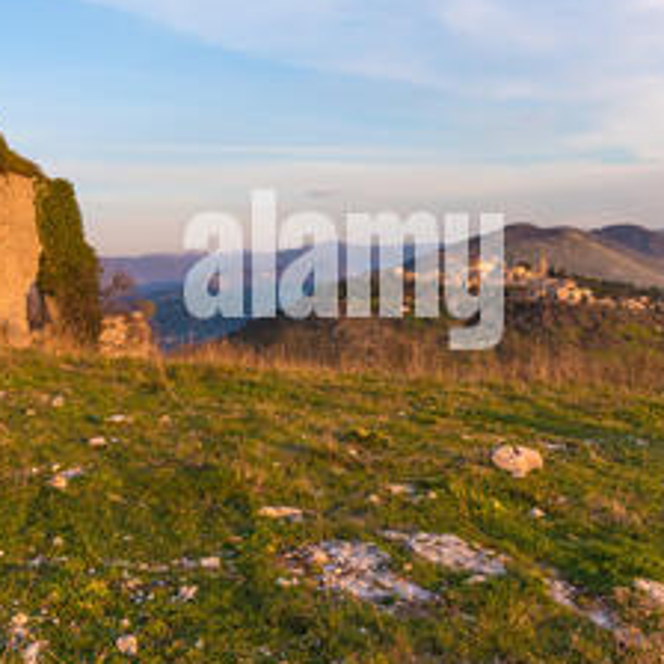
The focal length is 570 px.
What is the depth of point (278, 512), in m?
4.320
